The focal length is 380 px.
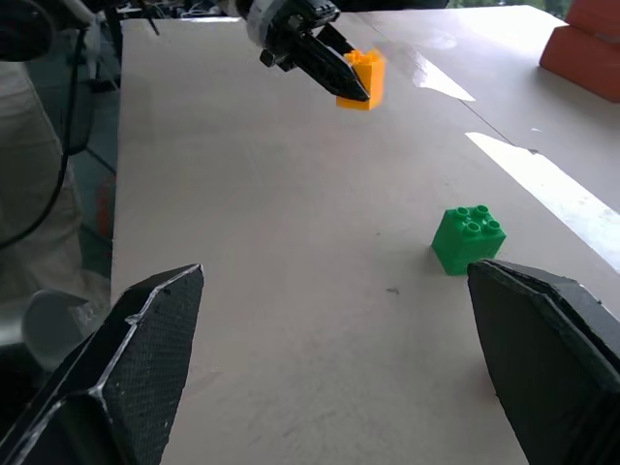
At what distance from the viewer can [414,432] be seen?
196 millimetres

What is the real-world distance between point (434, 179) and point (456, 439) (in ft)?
0.746

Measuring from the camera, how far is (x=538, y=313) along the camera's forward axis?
70 mm

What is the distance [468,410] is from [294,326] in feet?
0.353

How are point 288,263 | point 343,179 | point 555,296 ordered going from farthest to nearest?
point 343,179 → point 288,263 → point 555,296

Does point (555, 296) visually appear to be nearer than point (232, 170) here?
Yes

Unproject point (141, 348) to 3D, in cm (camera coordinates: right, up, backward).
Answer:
(-2.9, -2.0, -6.6)

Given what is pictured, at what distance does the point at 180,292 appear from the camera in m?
0.086

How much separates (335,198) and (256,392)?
0.577 feet

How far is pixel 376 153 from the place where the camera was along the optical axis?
1.239ft

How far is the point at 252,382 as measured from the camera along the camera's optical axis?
0.695 ft

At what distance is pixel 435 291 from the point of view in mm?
263

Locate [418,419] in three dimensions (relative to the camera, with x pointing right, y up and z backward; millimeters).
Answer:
(60, -100, -201)

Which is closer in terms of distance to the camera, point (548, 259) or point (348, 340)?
point (348, 340)

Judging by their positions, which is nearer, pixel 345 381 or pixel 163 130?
pixel 345 381

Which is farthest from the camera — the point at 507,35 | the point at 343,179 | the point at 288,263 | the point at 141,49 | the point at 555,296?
the point at 507,35

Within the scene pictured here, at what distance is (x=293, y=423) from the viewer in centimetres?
19.7

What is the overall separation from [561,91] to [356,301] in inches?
18.47

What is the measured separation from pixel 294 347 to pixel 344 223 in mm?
116

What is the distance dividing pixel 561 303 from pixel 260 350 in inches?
7.15

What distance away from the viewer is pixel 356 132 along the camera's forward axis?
40.4 cm

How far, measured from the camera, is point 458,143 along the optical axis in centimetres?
40.1

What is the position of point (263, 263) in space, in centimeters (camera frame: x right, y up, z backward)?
(-3.0, -2.2, -27.3)
